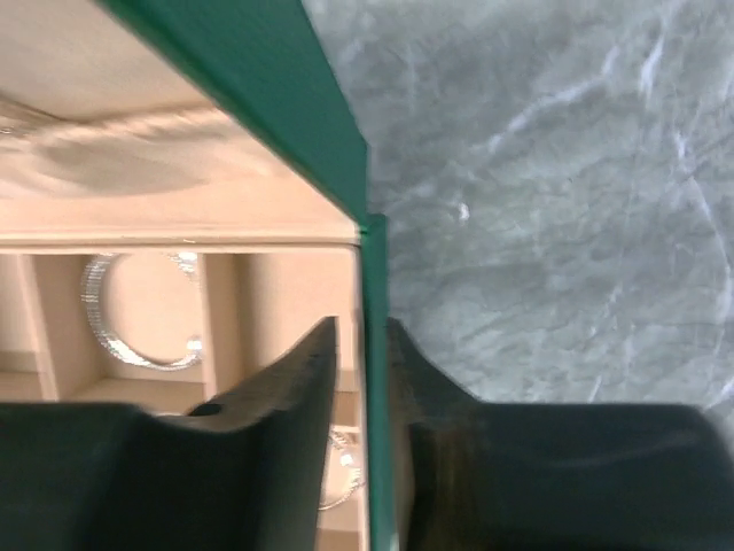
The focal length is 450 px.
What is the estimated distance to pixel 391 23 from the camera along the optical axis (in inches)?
7.39

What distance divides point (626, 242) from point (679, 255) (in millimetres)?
23

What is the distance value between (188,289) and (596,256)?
0.635ft

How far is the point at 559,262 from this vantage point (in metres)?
0.199

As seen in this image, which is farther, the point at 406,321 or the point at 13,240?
the point at 406,321

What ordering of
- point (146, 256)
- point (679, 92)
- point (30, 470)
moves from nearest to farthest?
point (30, 470)
point (679, 92)
point (146, 256)

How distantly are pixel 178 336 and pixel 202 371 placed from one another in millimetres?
22

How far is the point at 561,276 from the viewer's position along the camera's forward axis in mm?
200

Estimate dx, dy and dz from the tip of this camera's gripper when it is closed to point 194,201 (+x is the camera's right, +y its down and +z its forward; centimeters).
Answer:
(-5.4, -4.2, -0.2)

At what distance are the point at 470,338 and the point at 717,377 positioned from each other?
0.364 feet

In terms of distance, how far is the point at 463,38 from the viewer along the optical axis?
0.608 ft

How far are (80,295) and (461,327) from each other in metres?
0.190

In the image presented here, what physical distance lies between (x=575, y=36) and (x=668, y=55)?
3.7 cm

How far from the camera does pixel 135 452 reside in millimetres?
44

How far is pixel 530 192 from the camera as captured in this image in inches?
7.67

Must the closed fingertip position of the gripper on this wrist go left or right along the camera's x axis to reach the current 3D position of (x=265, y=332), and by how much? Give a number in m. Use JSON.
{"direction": "left", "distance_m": 0.048}

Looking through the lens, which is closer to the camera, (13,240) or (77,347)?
(13,240)

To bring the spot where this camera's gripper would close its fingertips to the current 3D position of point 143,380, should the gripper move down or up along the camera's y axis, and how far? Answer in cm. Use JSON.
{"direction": "down", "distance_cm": 3.9}

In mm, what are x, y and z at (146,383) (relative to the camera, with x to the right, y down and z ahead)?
(-121, 58, 235)

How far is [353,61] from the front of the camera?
193 millimetres

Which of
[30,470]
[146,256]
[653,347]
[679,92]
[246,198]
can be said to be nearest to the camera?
[30,470]

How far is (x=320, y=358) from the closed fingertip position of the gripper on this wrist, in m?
0.027

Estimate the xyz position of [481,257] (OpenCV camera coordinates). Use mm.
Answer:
(47, -7, 203)

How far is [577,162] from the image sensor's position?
0.622 ft

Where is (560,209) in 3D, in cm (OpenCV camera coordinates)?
(8.0, -2.7, 19.5)

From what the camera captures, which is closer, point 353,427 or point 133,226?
point 133,226

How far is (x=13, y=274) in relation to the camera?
22.9cm
